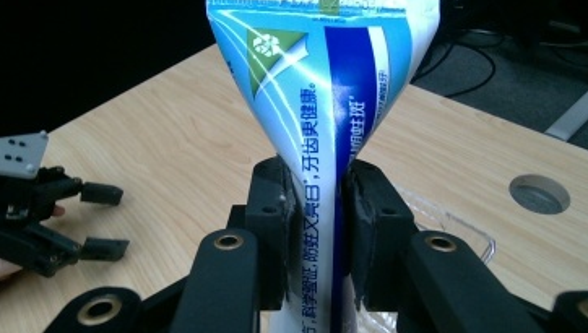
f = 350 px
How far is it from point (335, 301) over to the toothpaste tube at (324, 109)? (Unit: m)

~0.048 m

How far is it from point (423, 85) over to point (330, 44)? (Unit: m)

~1.614 m

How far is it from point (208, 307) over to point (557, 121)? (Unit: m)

~1.557 m

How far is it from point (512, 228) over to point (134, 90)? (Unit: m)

~0.553 m

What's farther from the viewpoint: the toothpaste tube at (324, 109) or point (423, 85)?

point (423, 85)

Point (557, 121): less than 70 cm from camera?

no

